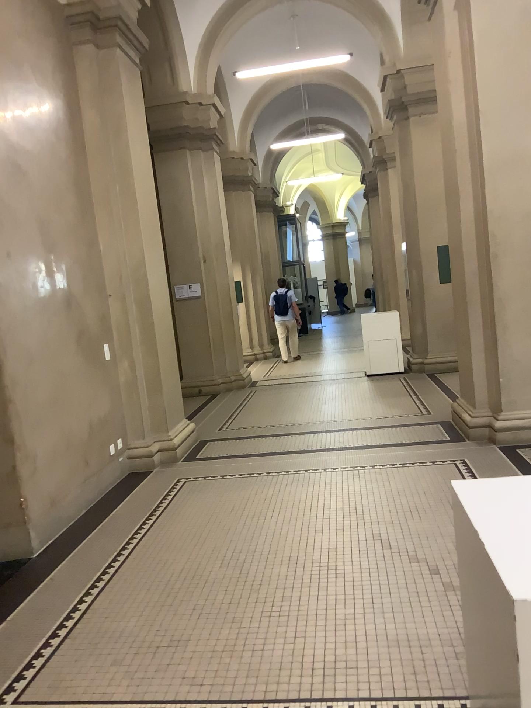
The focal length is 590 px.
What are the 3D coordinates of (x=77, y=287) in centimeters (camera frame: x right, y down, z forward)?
(-156, -49, 493)

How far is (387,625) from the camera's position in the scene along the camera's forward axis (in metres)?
2.62

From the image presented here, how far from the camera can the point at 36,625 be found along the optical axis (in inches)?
116

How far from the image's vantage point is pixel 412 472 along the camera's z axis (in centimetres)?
458

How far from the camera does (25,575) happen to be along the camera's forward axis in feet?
11.7

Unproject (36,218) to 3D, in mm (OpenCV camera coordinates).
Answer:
(-1666, -932, 4293)

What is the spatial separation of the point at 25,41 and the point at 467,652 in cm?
473

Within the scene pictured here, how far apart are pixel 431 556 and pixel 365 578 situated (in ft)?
1.38

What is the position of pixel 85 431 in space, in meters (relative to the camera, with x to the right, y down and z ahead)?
(-1.46, 0.70, 4.81)

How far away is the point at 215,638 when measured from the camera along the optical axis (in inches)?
105

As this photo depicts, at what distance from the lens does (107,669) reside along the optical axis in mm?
2545

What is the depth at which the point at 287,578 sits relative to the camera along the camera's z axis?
10.3ft

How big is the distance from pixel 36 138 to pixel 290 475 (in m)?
3.30

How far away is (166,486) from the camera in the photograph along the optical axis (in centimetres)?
493

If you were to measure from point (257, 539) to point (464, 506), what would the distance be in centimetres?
250

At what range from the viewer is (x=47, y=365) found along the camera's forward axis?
4.28m

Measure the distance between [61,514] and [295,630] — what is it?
231 cm
